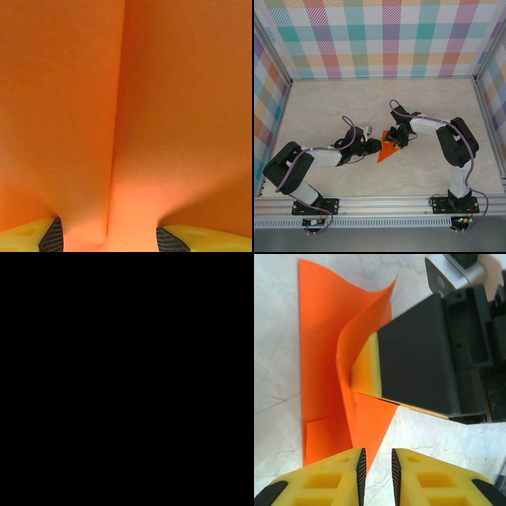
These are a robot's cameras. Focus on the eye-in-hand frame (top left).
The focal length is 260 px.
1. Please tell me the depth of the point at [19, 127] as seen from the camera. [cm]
7.6 cm
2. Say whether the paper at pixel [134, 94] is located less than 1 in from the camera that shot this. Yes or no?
No
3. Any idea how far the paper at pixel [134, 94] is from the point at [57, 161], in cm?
3.5 cm
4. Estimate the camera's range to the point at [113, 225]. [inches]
3.3 in
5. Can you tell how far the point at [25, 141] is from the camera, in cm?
7.8 cm
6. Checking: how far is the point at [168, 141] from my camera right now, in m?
0.062 m
